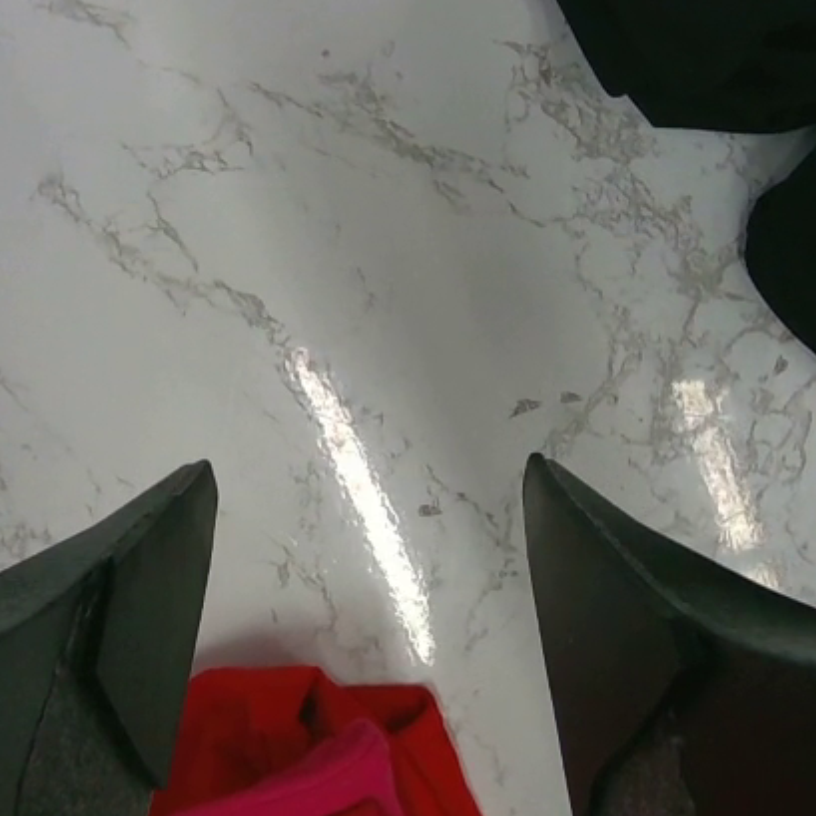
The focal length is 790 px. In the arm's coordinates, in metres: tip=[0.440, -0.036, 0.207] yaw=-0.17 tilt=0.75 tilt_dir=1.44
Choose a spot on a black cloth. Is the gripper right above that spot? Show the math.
Black cloth: pixel (737, 14)
Spot straight below the gripper: (389, 367)
Offset right in the picture ~ 0.135 m
Offset up in the picture ~ 0.140 m
Picture right, in the arm's axes = (cos(yaw), sin(yaw)) = (cos(-0.17), sin(-0.17)) = (0.986, -0.169)
Picture up, in the arm's axes = (-sin(yaw), cos(yaw)) = (0.169, 0.986)
Move = offset right * picture right + offset up * picture up = 0.135 * (0.986, -0.169) + 0.140 * (0.169, 0.986) = (0.157, 0.115) m
New position = tip + move = (0.440, -0.036) + (0.157, 0.115) = (0.597, 0.079) m
Length of the move = sqrt(0.157**2 + 0.115**2) = 0.195 m
Lined up (within 0.02 m)? 0.195 >= 0.02, so no
